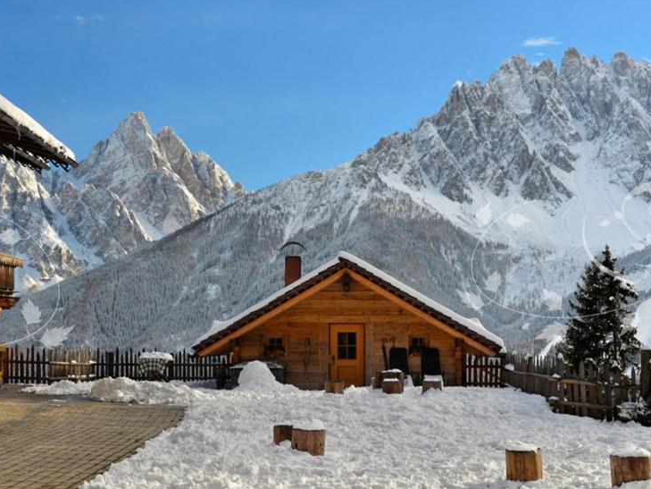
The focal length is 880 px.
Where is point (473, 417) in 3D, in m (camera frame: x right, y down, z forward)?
(3.21, 3.76, 19.37)

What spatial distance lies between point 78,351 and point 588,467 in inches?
893

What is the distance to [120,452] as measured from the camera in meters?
13.5

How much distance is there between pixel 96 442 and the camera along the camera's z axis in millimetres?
14642

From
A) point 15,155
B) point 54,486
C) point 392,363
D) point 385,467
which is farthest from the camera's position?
point 392,363

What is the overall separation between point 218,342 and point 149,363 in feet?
10.1

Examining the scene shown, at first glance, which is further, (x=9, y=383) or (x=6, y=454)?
(x=9, y=383)

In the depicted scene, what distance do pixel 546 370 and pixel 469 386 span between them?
5256mm

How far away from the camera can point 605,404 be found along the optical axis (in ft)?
66.3

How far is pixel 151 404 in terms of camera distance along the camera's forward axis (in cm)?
2208

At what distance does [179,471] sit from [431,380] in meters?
11.8

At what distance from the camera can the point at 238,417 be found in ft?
59.5

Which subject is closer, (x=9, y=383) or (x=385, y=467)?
(x=385, y=467)

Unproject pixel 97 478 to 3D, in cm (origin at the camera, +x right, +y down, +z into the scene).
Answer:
(-281, 289, 1080)

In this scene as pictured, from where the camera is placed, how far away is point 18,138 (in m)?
22.1

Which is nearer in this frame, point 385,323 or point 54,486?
point 54,486

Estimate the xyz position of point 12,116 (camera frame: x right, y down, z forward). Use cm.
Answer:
(-683, -279, 1892)

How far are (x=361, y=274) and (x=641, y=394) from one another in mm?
11203

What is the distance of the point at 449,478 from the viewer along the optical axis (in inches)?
471

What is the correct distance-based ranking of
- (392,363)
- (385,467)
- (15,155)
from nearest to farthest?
(385,467)
(15,155)
(392,363)

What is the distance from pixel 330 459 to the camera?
44.3 ft

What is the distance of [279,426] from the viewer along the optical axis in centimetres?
1450

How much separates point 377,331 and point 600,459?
52.6ft
